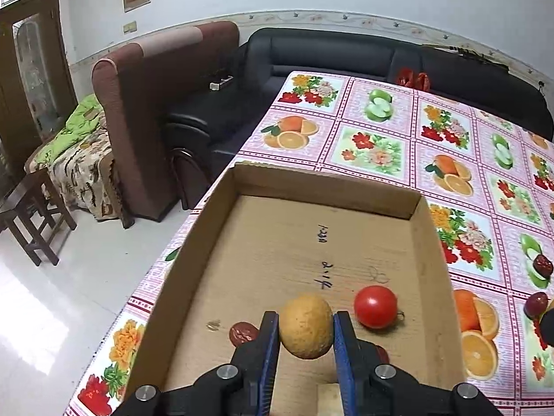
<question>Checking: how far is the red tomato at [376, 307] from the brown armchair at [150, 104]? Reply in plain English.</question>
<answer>About 127.2 cm, straight-line.</answer>
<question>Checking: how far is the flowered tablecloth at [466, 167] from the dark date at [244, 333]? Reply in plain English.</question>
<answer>About 39.8 cm, straight-line.</answer>
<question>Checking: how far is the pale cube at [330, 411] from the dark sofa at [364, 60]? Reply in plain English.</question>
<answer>About 148.3 cm, straight-line.</answer>
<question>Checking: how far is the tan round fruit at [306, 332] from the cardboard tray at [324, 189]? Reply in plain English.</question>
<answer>About 19.5 cm, straight-line.</answer>
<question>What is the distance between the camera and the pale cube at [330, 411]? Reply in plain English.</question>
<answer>Estimated at 13.8 cm.</answer>
